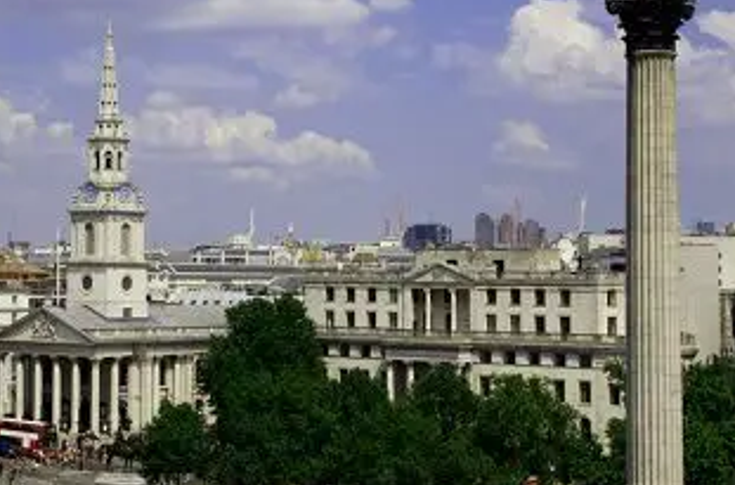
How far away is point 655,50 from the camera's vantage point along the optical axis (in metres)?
52.3

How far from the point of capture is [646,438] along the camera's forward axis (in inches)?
2019

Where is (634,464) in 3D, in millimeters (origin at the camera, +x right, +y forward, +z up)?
(8190, 51516, -6822)

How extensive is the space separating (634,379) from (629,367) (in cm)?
39

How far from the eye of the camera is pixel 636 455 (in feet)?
169

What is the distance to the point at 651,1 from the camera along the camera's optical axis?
52.2m

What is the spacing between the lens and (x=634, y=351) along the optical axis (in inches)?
2038

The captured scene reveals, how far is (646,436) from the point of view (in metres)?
51.3

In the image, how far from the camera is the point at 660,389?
51.3m

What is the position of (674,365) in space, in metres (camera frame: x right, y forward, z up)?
(9.38, 51.17, -3.74)

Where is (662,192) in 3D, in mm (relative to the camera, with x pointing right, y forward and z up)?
(9215, 51925, 1576)

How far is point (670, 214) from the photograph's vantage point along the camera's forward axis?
51945 millimetres

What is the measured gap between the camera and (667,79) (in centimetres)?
5242

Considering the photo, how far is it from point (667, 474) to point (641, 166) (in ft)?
31.2
